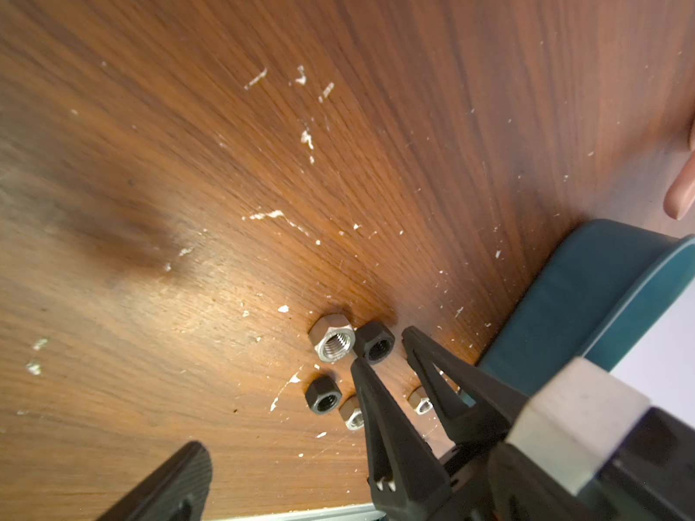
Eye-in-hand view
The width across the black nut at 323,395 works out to 2.1 cm.
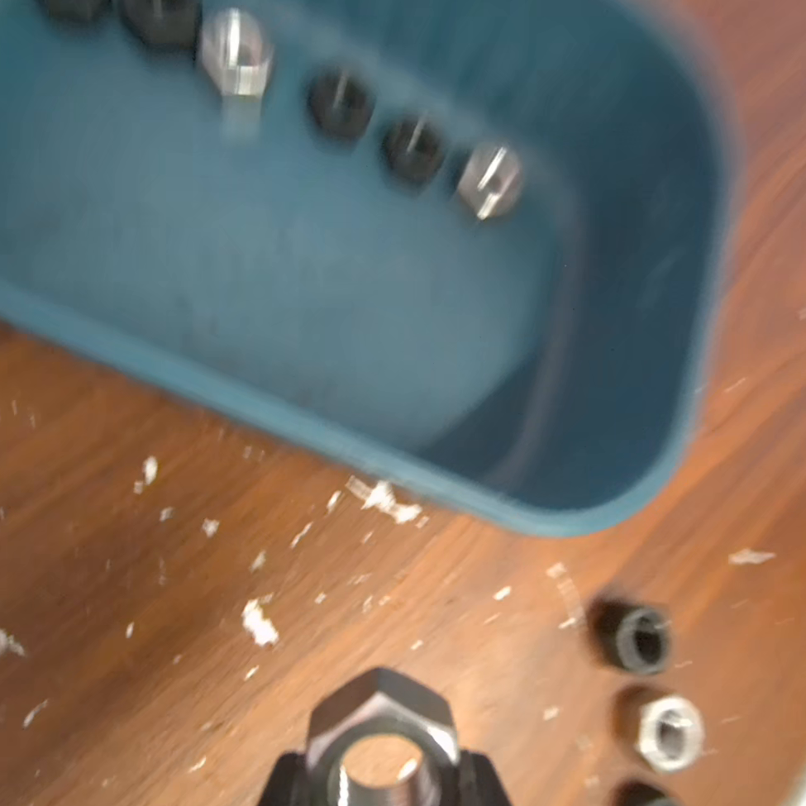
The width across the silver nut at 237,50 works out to 2.6 cm.
